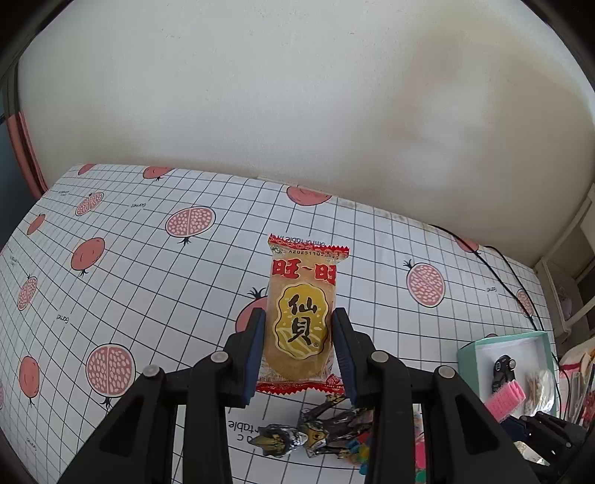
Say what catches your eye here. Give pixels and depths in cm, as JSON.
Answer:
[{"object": "bench", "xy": [156, 283], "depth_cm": 22.1}, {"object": "rice cracker packet", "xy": [300, 324], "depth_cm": 11.5}]

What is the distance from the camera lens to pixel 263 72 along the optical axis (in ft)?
0.909

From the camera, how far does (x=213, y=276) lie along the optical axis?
23.7cm

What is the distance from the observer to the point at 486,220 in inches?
14.16

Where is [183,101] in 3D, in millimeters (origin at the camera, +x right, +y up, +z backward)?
(-221, 300, -329)

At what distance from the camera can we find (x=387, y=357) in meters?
0.074

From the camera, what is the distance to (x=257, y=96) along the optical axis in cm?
31.1

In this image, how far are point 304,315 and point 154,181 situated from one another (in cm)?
37.3

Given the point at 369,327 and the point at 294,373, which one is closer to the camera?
the point at 294,373

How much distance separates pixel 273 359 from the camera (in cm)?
10.6

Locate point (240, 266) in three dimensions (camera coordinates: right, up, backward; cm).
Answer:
(-6.2, -1.2, -24.8)

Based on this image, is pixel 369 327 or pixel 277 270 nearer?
pixel 277 270

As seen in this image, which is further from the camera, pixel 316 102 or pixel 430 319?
pixel 316 102

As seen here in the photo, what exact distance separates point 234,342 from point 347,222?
0.256m

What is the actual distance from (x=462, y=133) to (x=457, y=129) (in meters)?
0.012

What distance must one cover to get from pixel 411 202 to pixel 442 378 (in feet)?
1.322

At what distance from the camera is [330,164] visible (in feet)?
1.257

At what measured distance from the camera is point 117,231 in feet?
0.851
